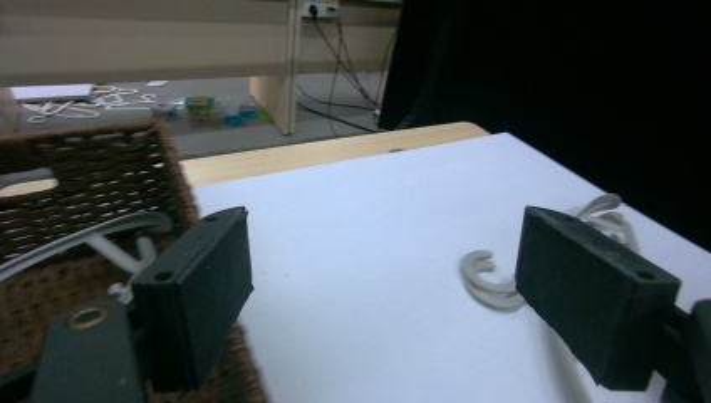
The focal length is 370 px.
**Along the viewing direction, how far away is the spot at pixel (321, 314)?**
0.334 meters, roughly.

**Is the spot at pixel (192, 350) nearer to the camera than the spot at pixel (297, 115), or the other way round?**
The nearer one is the spot at pixel (192, 350).

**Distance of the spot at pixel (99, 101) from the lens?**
About 2.004 meters.

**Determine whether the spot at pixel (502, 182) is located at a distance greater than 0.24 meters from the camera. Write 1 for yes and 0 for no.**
1

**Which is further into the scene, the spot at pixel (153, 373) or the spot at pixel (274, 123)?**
The spot at pixel (274, 123) is more distant.

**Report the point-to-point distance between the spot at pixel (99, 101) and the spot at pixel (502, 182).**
2.247 meters

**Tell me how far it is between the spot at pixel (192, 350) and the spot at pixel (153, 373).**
Close to 0.009 meters.

